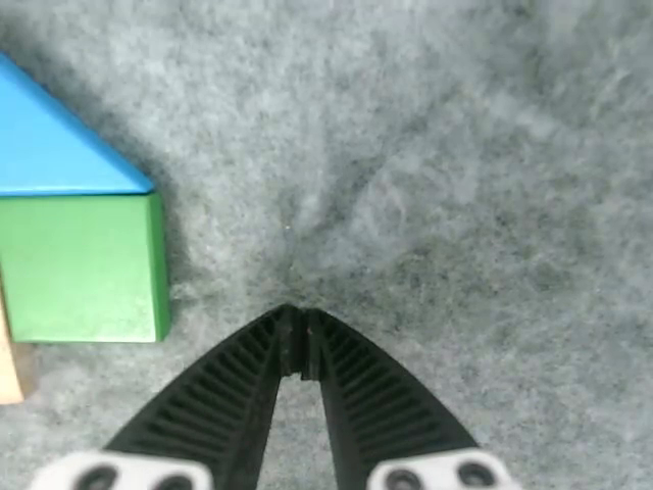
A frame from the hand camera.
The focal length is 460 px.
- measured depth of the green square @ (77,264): 10.5 cm
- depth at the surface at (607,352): 12.1 cm
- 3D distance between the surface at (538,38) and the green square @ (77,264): 11.3 cm
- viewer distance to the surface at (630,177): 10.8 cm
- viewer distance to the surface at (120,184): 10.1 cm
